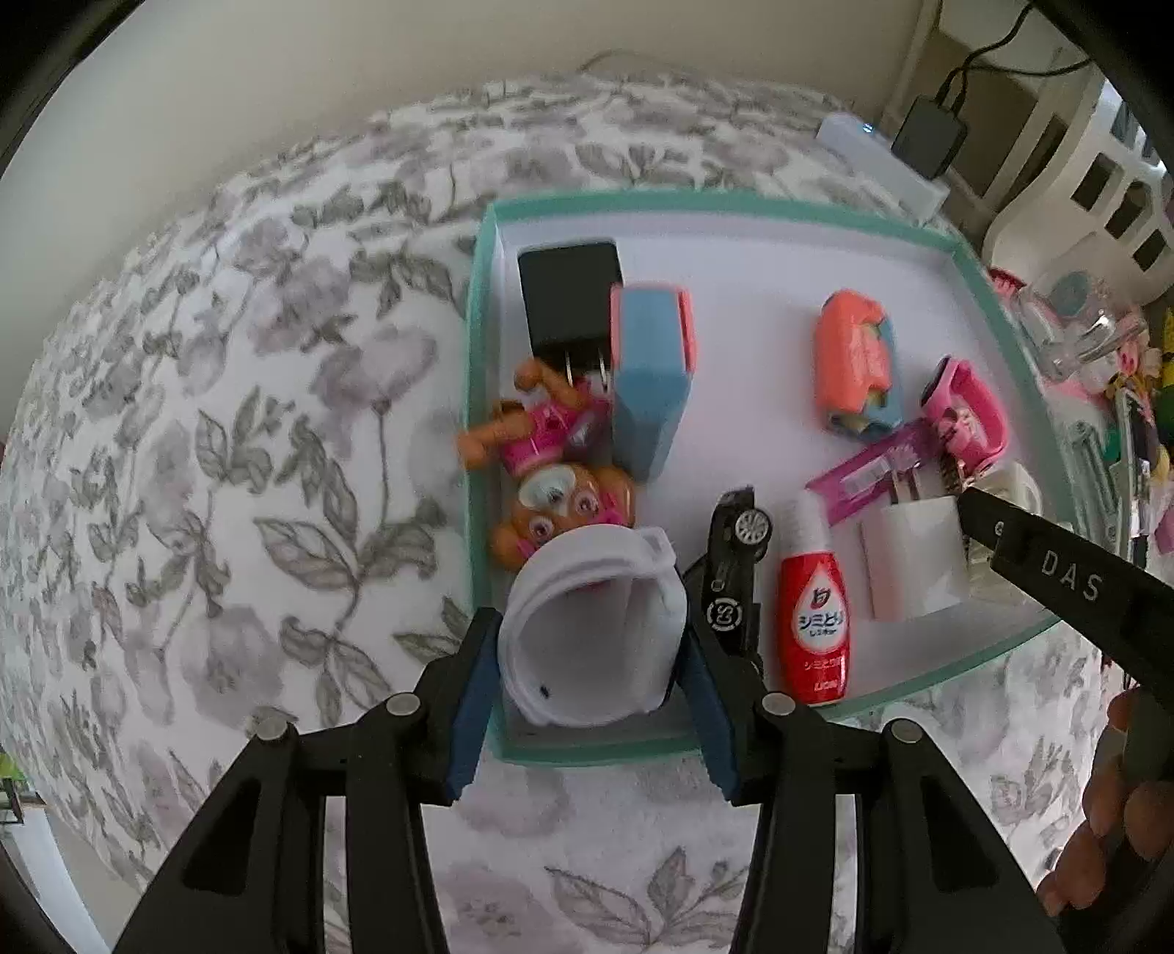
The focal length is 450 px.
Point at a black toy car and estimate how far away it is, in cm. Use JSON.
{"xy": [734, 557], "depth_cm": 13.1}
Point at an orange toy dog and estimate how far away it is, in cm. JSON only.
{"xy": [555, 478], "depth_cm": 13.4}
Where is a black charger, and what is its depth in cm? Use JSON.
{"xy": [569, 301], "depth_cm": 16.0}
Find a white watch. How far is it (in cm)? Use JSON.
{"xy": [587, 630], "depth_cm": 12.3}
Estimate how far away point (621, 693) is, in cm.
11.5
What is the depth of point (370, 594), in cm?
16.3
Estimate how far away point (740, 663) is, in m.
0.090
